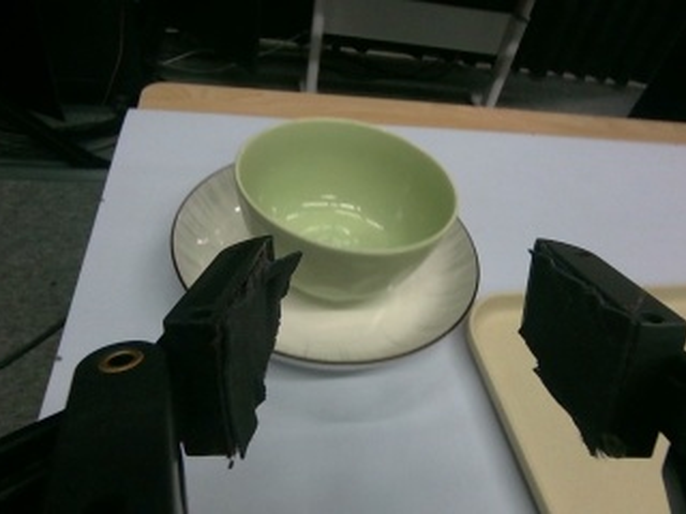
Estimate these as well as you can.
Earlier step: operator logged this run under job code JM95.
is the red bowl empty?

Looks empty, but it's green, not red.

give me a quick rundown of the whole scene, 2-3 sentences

A pale green bowl sits on an off-white plate with a dark rim, on a table with a white covering. Part of a beige tray is visible at the right. Two black gripper jaws with torn-looking pads reach in from the left and right.

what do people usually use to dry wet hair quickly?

A hair dryer

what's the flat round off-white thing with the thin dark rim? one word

Plate

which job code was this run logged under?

The run was logged under job code JM95.

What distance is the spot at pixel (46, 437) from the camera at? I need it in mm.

64 millimetres.

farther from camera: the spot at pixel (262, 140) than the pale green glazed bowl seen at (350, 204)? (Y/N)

N.

